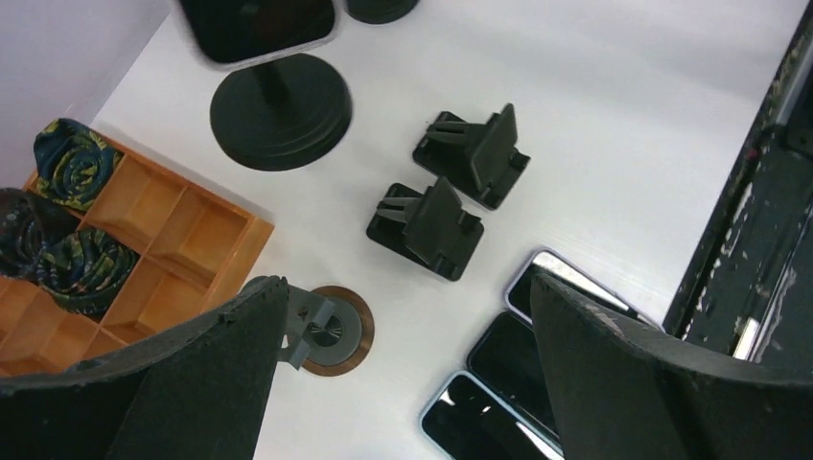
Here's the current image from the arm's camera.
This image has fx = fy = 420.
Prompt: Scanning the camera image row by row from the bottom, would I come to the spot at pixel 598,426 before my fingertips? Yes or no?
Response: yes

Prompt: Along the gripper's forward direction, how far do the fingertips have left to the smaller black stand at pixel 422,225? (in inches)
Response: 5.8 inches

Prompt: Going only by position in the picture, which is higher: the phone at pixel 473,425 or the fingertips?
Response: the fingertips

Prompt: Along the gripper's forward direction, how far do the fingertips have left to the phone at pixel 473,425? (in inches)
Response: 1.1 inches

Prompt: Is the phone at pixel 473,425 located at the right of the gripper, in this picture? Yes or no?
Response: yes

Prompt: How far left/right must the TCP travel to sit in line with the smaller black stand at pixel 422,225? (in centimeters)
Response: 1.1 centimeters to the right

